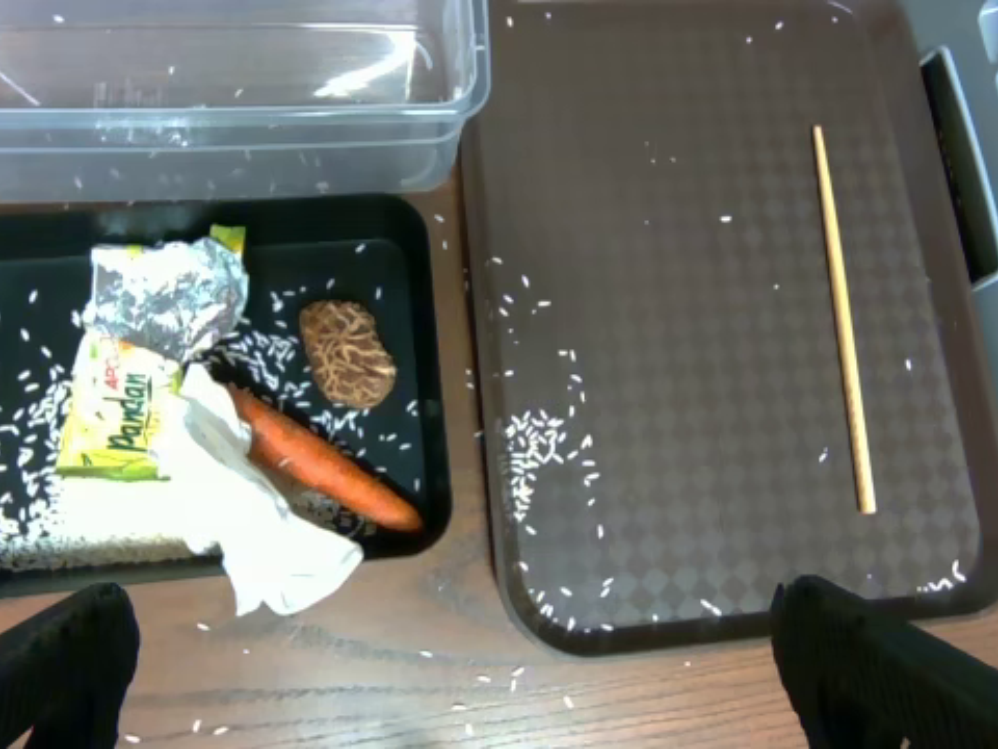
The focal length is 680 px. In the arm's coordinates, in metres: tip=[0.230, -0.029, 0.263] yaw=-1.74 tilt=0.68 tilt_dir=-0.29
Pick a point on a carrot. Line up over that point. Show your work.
Carrot: at (292, 450)
Going straight down, the gripper lands at: (404, 548)
Error right in the image ≈ -0.057 m
Error up in the image ≈ 0.048 m
Image right, in the arm's axes = (cos(yaw), sin(yaw)) = (cos(-1.74), sin(-1.74)) = (-0.168, -0.986)
Image up, in the arm's axes = (-sin(yaw), cos(yaw)) = (0.986, -0.168)
Move = error right × image right + error up × image up = -0.057 × (-0.168, -0.986) + 0.048 × (0.986, -0.168) = (0.057, 0.048) m
Goal = tip + move = (0.230, -0.029) + (0.057, 0.048) = (0.287, 0.019) m
Distance to move = √(0.057² + 0.048²) = 0.075 m
Lined up before the move (within 0.02 m)? 0.075 ≥ 0.02, so no
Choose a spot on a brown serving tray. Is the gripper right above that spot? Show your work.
Brown serving tray: at (647, 240)
Going straight down, the gripper lands at: (404, 548)
Error right in the image ≈ 0.141 m
Error up in the image ≈ 0.178 m
Image right, in the arm's axes = (cos(yaw), sin(yaw)) = (cos(-1.74), sin(-1.74)) = (-0.168, -0.986)
Image up, in the arm's axes = (-sin(yaw), cos(yaw)) = (0.986, -0.168)
Move = error right × image right + error up × image up = 0.141 × (-0.168, -0.986) + 0.178 × (0.986, -0.168) = (0.152, -0.169) m
Goal = tip + move = (0.230, -0.029) + (0.152, -0.169) = (0.382, -0.198) m
Distance to move = √(0.152² + (-0.169)²) = 0.227 m
Lined up (within 0.02 m)? 0.227 ≥ 0.02, so no
